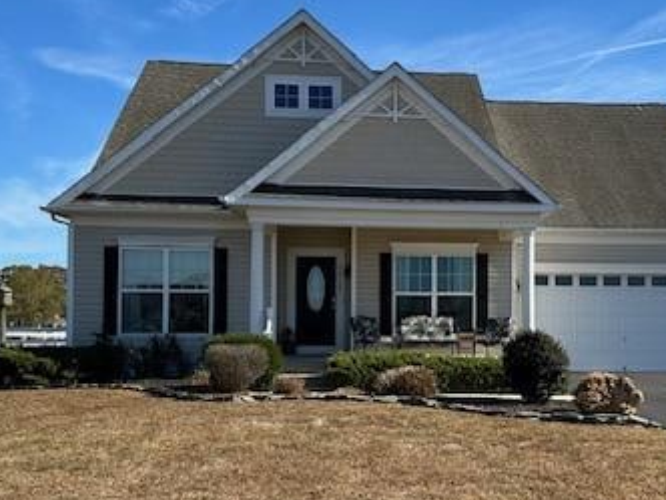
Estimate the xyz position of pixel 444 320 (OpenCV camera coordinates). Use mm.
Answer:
(2228, 1403, 18396)

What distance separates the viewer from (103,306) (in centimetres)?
1899

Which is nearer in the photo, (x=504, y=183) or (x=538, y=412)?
(x=538, y=412)

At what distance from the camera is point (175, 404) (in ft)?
44.1

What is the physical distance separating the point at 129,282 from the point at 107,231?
1089 millimetres

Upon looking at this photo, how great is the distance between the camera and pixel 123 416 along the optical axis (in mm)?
12247

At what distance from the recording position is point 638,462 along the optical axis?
29.5 ft

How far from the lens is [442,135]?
18.1 meters

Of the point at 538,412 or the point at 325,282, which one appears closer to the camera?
the point at 538,412

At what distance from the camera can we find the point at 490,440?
10304 millimetres

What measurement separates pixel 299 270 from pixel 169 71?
7322 mm

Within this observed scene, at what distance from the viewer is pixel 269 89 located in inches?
787

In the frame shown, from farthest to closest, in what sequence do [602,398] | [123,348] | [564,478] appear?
[123,348] → [602,398] → [564,478]

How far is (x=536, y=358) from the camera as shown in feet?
45.2

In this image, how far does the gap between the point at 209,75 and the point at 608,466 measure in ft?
57.5

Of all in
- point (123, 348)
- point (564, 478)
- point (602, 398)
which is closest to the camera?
point (564, 478)

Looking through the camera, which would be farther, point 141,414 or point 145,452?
point 141,414

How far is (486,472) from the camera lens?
8.67 m

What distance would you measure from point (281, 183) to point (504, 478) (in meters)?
10.2

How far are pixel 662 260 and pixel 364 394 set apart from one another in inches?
387

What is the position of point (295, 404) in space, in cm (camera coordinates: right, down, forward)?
(-52, 221, 1327)

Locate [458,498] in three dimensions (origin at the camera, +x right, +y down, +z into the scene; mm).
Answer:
(1062, 2114, 7724)

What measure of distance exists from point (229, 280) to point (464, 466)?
35.6ft
